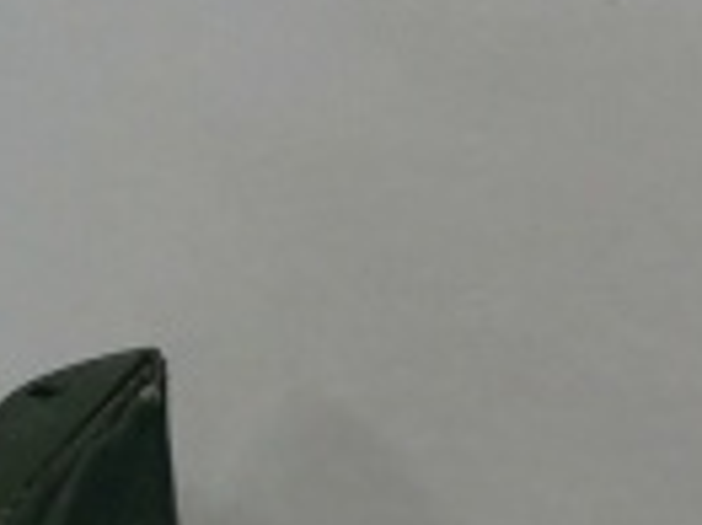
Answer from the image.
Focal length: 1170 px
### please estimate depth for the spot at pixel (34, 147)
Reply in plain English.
The spot at pixel (34, 147) is at a depth of 134 mm.

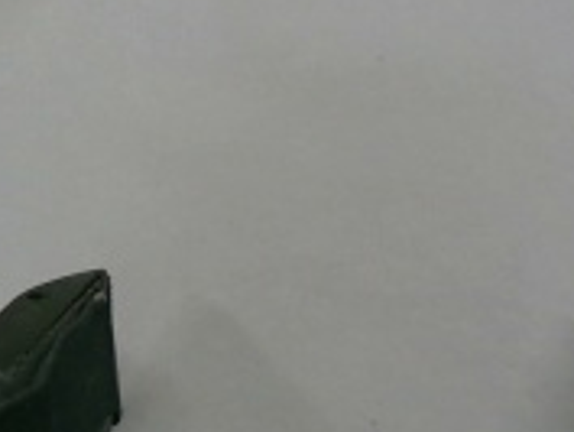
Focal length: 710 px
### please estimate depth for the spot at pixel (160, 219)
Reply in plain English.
The spot at pixel (160, 219) is at a depth of 121 mm.

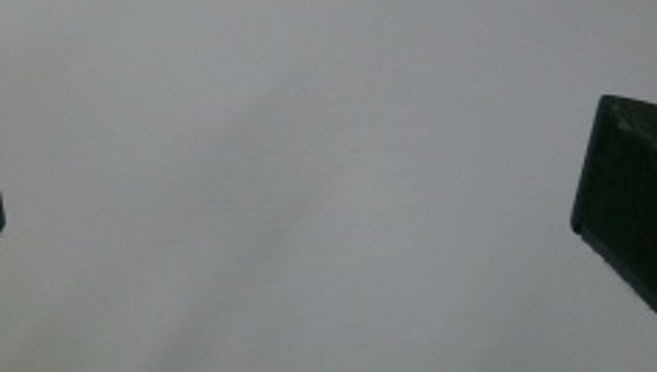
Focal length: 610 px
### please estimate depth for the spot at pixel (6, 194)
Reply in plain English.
The spot at pixel (6, 194) is at a depth of 189 mm.

